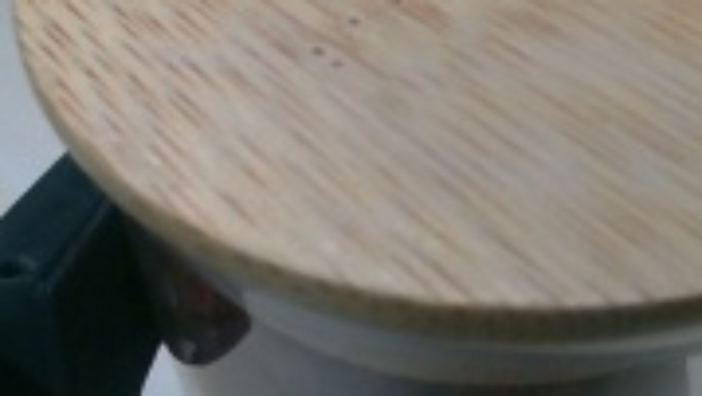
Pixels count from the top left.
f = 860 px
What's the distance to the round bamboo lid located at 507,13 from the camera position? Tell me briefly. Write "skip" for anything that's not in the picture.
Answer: Close to 65 mm.
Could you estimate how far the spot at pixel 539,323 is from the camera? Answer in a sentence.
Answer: I'd estimate 50 mm.
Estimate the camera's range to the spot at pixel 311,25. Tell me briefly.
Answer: Estimated at 64 mm.
